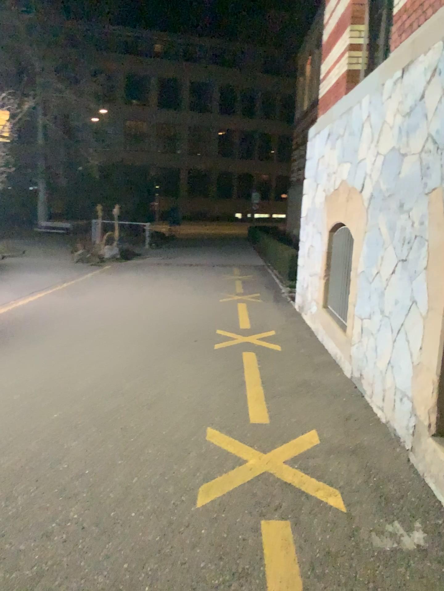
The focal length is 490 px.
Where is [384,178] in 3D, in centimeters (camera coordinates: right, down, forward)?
(129, -88, 388)

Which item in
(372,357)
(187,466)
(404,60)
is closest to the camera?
(187,466)

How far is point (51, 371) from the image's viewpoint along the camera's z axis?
15.5 ft

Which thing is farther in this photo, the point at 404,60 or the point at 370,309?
the point at 370,309

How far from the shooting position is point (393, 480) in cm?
285

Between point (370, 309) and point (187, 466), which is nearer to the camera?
point (187, 466)

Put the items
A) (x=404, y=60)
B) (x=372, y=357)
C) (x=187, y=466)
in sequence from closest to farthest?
(x=187, y=466)
(x=404, y=60)
(x=372, y=357)

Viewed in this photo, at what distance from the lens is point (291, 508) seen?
2.57m

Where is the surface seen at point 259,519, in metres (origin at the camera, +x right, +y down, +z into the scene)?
(0.19, 1.17, 2.48)

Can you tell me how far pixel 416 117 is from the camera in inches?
128

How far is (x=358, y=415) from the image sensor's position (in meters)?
3.76

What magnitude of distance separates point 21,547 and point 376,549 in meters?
1.65

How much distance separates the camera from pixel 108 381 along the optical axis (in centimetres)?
450

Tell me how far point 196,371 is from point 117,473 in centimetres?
196

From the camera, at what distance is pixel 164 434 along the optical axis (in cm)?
344

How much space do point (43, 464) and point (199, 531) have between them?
3.83ft

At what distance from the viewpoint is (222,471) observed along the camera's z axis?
2938 millimetres

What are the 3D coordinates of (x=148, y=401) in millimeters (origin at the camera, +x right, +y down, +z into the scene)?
(-603, 931, 4035)

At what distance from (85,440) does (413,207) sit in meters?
2.68

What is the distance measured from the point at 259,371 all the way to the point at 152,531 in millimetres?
2538

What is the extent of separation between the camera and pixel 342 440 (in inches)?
132

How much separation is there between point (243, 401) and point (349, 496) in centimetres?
148
